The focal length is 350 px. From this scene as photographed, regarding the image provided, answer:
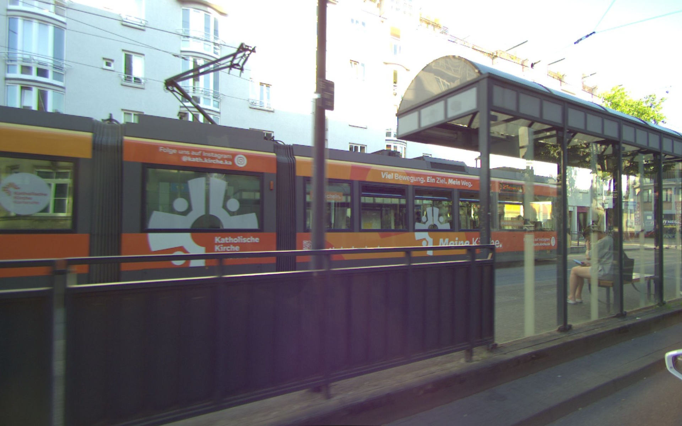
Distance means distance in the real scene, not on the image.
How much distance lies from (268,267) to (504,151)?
5.18 meters

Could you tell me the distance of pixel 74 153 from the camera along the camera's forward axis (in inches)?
238

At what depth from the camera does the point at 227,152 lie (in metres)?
7.35

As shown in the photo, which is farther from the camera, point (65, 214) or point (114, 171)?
point (114, 171)

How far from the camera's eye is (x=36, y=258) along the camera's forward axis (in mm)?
5721

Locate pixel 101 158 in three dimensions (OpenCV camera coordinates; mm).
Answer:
(-4342, -981, 6255)

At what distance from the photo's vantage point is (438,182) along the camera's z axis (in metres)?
10.4

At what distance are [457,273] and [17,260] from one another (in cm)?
948

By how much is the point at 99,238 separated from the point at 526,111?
6933 mm

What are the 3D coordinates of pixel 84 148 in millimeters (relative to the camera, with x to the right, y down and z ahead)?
(-4525, -1125, 6112)

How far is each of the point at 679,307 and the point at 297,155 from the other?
723 centimetres

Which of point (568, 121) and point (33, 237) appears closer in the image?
point (568, 121)

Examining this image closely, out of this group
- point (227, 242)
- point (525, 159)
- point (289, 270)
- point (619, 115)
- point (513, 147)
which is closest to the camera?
point (525, 159)

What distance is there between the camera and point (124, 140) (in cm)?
642

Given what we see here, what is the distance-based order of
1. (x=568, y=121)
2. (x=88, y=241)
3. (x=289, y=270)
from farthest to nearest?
(x=289, y=270) → (x=88, y=241) → (x=568, y=121)

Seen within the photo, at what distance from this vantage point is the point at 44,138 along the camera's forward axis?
5.83m

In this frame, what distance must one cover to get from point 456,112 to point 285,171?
201 inches

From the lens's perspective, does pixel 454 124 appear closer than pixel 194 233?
Yes

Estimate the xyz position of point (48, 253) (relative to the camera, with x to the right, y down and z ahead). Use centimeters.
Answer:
(-492, 60, 583)

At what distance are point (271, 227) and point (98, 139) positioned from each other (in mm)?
3549

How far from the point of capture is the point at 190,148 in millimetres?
6979

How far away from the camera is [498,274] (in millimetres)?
9472

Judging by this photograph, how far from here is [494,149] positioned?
5.42 meters
